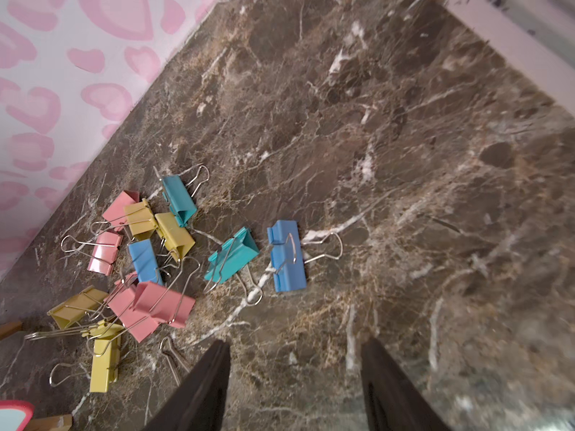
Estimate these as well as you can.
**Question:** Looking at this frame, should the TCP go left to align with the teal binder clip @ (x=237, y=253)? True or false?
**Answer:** true

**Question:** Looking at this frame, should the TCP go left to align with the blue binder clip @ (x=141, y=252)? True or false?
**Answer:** true

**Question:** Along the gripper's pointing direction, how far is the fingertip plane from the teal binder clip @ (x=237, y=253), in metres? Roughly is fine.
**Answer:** 0.11 m

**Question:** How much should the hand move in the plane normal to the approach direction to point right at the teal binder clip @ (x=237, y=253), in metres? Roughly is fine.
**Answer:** left: 0.05 m, then down: 0.03 m

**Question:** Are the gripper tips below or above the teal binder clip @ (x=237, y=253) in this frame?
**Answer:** below

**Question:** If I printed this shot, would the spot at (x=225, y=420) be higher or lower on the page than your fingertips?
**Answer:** lower

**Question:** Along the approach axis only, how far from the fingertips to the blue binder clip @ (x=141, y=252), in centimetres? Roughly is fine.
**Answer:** 15 cm

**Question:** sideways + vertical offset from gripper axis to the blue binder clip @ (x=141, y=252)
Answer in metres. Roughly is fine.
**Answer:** left: 0.16 m, then down: 0.06 m

